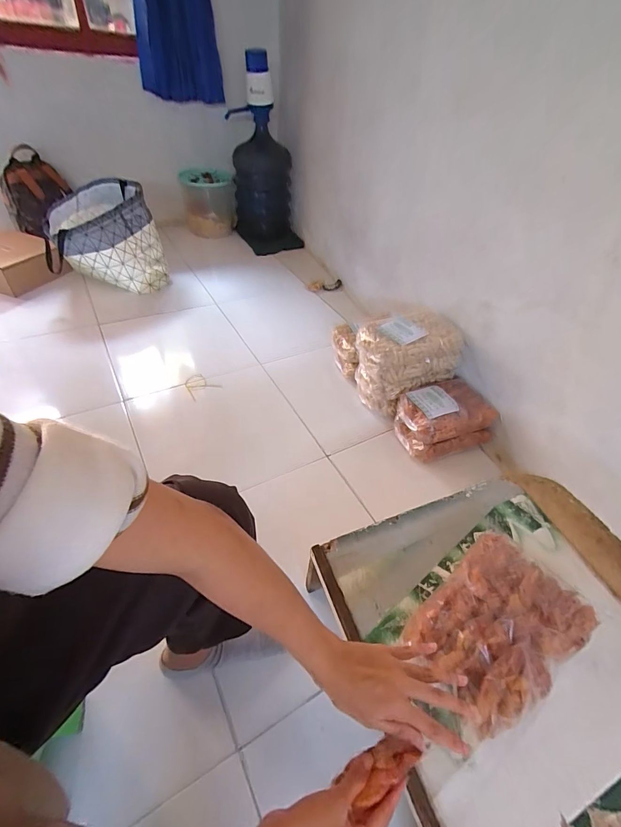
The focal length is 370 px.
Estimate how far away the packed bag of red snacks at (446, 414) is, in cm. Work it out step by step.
Edge pixels: (396, 435), (493, 405)
Real size ≈ 26.4 cm
Apparent size = sqrt((493 - 396)^2 + (435 - 405)^2) = 102 px
Distance from the camera = focal length * real size / apparent size = 370 * 26.4 / 102 = 95.8 cm
